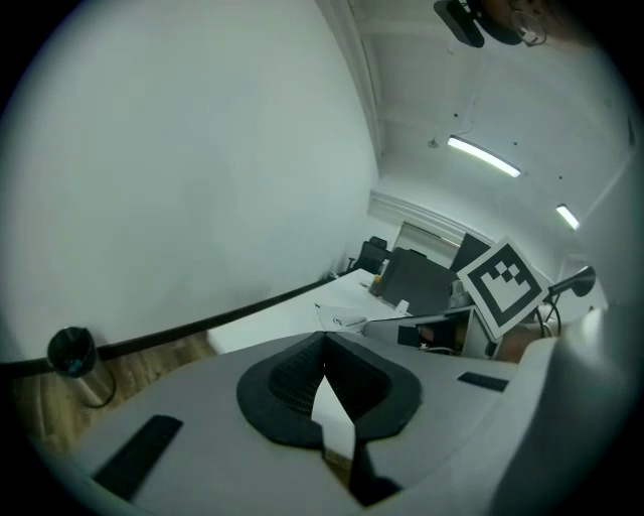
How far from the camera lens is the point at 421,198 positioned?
290.0 centimetres

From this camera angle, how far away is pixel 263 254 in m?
1.168

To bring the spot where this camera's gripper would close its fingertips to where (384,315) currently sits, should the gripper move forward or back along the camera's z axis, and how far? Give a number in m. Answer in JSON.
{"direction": "forward", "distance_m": 0.399}

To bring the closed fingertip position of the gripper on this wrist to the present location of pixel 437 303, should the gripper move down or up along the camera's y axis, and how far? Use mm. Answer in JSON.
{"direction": "down", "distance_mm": 139}

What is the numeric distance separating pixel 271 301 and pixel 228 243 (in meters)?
0.857

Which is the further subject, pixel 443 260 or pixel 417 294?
pixel 443 260

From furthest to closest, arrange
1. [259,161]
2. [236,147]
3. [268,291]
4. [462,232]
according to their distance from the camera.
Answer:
[462,232]
[268,291]
[259,161]
[236,147]

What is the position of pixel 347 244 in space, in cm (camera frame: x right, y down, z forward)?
(47.8, -24.0, 297.4)

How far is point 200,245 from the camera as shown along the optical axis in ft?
2.295

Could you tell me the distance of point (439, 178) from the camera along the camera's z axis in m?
2.675

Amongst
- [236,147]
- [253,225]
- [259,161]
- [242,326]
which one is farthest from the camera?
[253,225]

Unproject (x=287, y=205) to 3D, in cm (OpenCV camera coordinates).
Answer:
(-29.5, -41.9, 118.1)

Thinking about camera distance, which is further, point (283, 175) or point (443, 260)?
point (443, 260)

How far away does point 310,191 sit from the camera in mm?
1367

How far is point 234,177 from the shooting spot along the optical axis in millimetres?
716

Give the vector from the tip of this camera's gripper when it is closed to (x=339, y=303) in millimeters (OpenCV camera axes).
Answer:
(43, 99, 363)

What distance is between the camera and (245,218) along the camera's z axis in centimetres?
89.3

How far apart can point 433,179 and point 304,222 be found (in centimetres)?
322.9

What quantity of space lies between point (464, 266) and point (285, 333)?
82.6 centimetres

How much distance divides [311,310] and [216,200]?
761mm

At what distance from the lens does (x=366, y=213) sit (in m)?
3.447

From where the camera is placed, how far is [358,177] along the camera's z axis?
223.4 centimetres

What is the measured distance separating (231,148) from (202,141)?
0.162 m

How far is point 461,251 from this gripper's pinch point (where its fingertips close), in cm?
81.2

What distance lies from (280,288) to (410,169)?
369.9 cm

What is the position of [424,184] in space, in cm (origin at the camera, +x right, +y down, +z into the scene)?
(224.9, -160.3, 284.8)

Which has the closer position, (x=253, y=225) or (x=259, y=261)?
(x=253, y=225)
